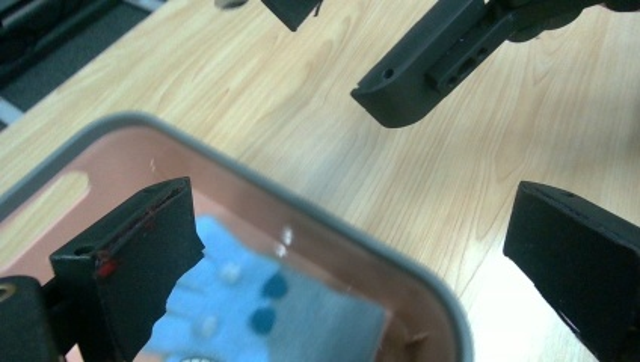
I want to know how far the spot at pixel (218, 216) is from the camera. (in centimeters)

27.5 centimetres

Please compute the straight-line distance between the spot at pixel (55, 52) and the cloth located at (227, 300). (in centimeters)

179.5 centimetres

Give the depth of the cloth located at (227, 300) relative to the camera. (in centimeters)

17.3 centimetres

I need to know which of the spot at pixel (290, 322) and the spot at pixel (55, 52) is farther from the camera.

the spot at pixel (55, 52)

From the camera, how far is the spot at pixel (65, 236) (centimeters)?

23.8 centimetres

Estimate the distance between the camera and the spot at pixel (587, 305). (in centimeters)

6.8 centimetres

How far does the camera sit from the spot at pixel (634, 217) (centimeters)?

25.0 centimetres

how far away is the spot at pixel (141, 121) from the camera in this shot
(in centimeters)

22.5 centimetres

